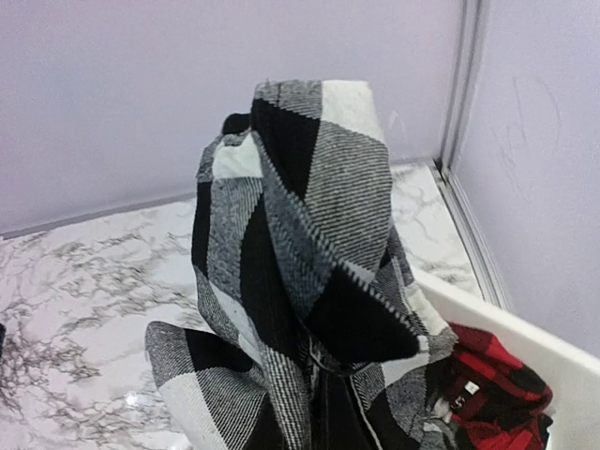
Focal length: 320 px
Query: Is point (441, 68) located more distant from the camera compared to point (567, 179)?
Result: Yes
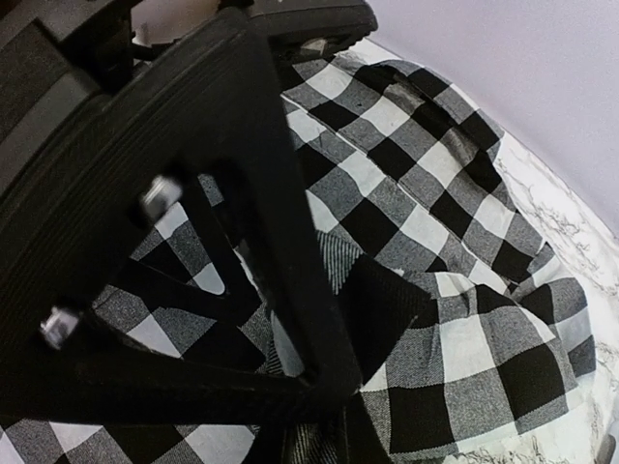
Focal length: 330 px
Query: Is point (392, 214) located more distant from the camera compared to point (261, 341)?
Result: Yes
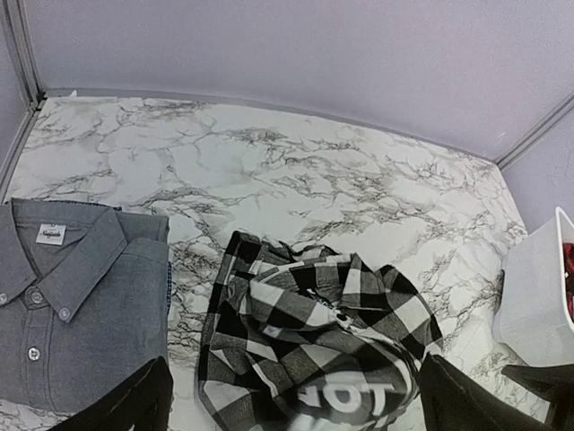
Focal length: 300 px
Query: Is point (439, 167) located more distant from the camera compared to point (230, 374)?
Result: Yes
